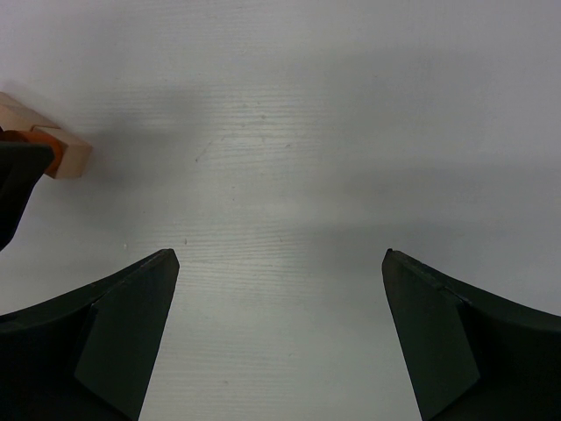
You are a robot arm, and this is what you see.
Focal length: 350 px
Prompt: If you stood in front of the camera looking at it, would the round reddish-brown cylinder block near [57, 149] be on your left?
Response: No.

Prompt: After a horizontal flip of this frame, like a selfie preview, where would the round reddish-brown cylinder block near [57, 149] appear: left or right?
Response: Right.

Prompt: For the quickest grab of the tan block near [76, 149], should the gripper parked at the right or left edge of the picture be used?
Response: Left.

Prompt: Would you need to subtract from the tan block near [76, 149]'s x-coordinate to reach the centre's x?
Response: No.

